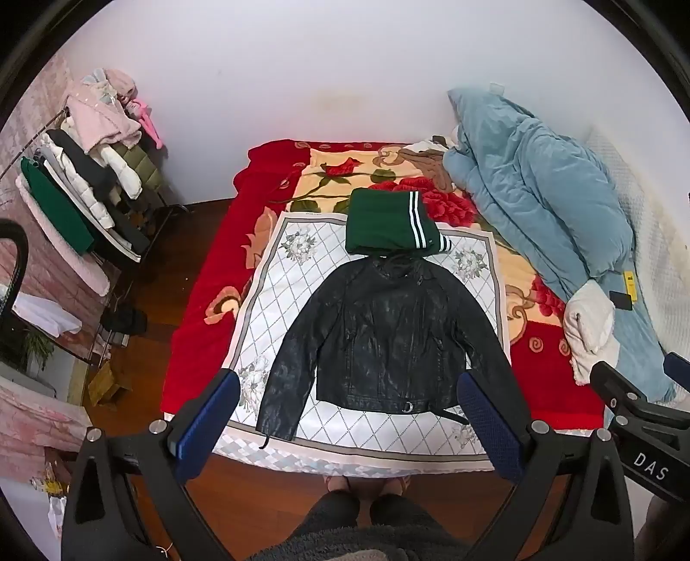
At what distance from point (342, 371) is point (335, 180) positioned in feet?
2.77

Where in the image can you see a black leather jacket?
[384, 341]

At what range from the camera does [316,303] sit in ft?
2.56

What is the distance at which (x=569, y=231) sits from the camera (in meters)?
0.70

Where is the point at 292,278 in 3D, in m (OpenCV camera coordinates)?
(-0.183, -0.044, 0.864)

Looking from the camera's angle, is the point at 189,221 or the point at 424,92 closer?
the point at 424,92

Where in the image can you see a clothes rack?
(86, 181)

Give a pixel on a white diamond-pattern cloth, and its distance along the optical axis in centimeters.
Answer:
(276,302), 82.0 centimeters

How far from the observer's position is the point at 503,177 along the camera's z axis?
2.834 ft

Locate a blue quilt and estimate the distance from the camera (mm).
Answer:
[548,207], 748 mm

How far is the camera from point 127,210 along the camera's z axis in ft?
3.82

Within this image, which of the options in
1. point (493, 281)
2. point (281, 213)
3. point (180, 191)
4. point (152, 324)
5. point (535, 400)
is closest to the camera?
point (535, 400)

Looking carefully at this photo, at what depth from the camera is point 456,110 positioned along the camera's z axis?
39.94 inches

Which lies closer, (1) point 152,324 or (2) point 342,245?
(2) point 342,245

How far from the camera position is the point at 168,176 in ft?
4.95

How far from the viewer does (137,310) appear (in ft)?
4.28

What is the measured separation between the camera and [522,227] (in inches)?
32.57

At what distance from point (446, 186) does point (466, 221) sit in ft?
0.68

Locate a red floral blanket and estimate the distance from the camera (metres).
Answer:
(203, 302), 0.822 metres

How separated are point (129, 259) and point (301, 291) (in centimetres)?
122.6

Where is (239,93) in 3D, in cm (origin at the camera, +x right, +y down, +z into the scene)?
(-57.4, -106.1, 102.8)

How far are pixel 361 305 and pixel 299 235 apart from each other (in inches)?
15.51
